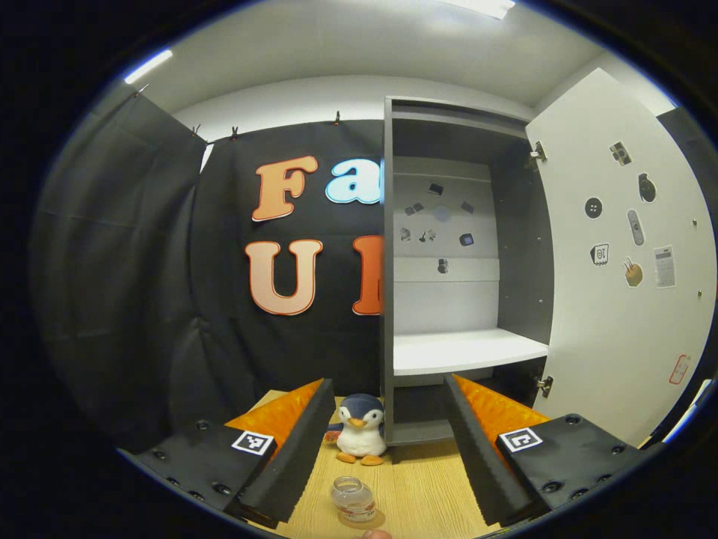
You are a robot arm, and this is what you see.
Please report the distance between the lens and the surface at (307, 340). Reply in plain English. The camera sees the surface at (307, 340) at a depth of 820 mm.
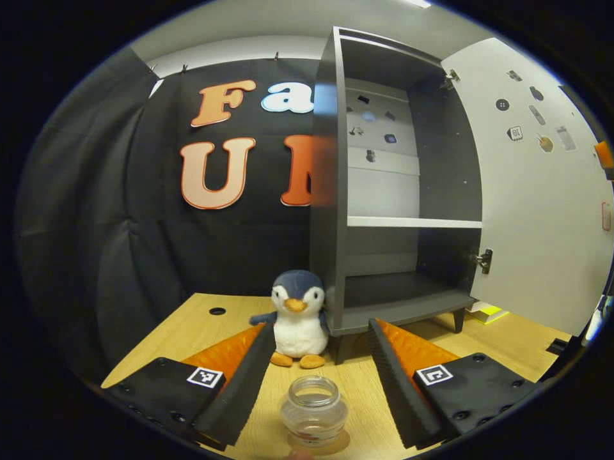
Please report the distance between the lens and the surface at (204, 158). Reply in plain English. The camera sees the surface at (204, 158) at a depth of 674 mm.
